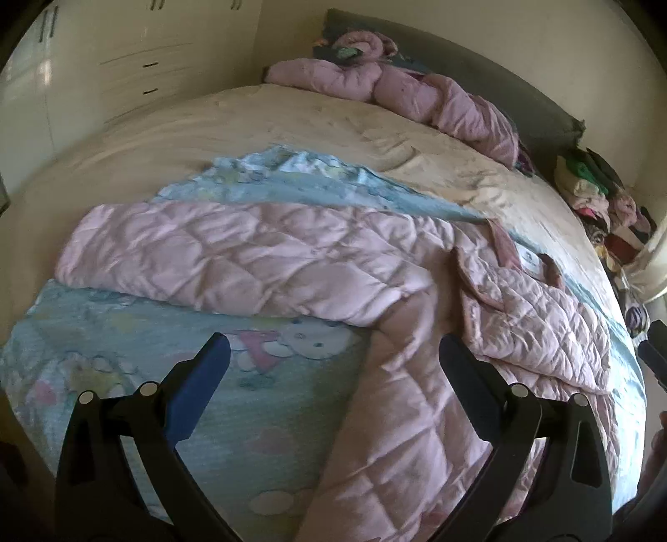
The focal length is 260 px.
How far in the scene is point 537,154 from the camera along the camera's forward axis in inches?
50.75

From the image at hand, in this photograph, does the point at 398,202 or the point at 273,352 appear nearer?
the point at 273,352

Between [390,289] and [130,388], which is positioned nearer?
[130,388]

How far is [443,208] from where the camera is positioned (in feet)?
1.40

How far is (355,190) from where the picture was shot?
407mm

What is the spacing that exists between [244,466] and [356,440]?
0.09 meters

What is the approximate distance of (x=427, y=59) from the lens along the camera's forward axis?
4.091 ft

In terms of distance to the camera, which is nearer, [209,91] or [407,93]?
[407,93]

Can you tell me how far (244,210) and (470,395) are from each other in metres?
0.31

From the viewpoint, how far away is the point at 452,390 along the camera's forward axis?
0.649 ft

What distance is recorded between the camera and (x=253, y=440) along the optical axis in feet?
0.53

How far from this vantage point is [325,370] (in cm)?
22.0

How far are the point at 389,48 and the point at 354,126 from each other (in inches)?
32.21

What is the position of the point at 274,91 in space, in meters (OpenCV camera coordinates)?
(-0.258, -0.765, 0.918)

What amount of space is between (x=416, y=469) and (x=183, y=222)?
1.101 ft

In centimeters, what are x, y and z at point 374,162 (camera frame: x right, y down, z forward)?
(9.8, -24.8, 57.6)

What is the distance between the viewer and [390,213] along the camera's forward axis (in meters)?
0.34

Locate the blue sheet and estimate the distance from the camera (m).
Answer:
(250, 417), 0.174 m
